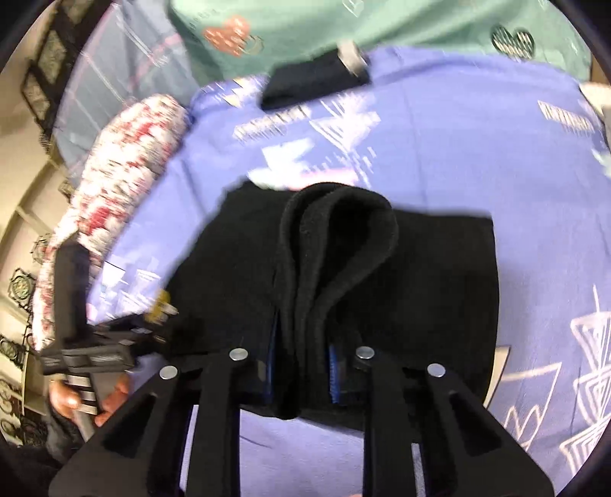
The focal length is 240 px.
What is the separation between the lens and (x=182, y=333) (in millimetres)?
168

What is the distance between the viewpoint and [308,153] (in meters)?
0.321

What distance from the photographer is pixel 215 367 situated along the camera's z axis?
6.8 cm

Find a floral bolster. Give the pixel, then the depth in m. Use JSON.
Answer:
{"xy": [122, 183], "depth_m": 0.447}

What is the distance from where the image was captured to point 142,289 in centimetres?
31.4

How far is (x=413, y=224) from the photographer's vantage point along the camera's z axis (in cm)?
17.7

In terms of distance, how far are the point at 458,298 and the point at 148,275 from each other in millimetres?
412

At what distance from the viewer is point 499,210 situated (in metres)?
0.169

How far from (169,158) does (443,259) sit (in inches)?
27.49

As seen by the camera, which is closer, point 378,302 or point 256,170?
point 378,302

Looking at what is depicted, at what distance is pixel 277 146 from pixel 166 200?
0.276 metres

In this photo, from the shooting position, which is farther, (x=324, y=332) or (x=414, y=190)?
(x=414, y=190)

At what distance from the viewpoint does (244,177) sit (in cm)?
35.5

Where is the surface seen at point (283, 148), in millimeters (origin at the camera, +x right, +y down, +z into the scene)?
(-30, -161, 348)

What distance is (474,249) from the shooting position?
5.89 inches

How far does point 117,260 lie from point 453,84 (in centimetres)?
75.4

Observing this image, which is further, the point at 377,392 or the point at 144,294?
the point at 144,294

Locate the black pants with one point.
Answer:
(336, 263)

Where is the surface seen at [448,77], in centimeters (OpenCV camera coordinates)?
(26.0, -30.7, 27.3)
